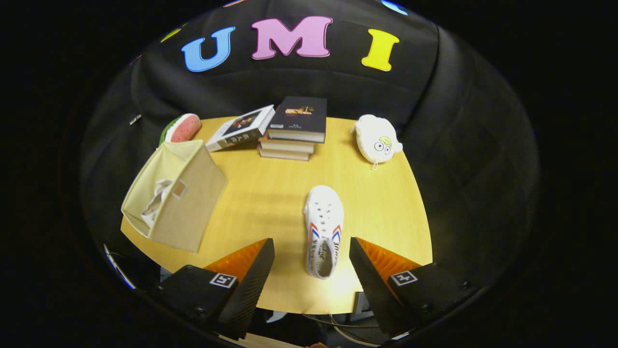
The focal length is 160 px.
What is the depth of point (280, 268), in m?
0.294
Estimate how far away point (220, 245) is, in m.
0.314
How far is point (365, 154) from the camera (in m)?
0.481
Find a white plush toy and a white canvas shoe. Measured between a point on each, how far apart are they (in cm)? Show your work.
White plush toy: at (376, 136), depth ≈ 44.6 cm
White canvas shoe: at (322, 210), depth ≈ 33.4 cm
Gap in the image plane ≈ 29.2 cm
Depth gap = 44.6 - 33.4 = 11.2 cm
Distance = √(gap in the image plane² + depth gap²) = √(29.2² + 11.2²) = 31.3 cm
